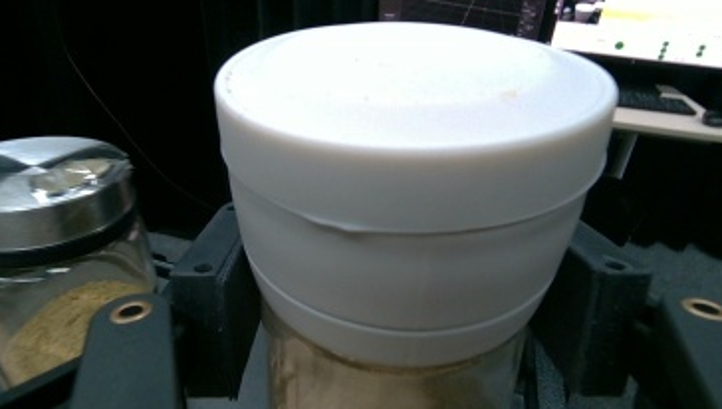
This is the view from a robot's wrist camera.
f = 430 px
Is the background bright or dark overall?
Mostly dark.

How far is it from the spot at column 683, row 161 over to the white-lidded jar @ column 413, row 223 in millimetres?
2231 mm

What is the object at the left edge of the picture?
A clear jar with a metal lid.

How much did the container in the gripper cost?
Can't tell from the photo.

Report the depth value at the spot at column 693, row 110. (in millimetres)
1416 mm

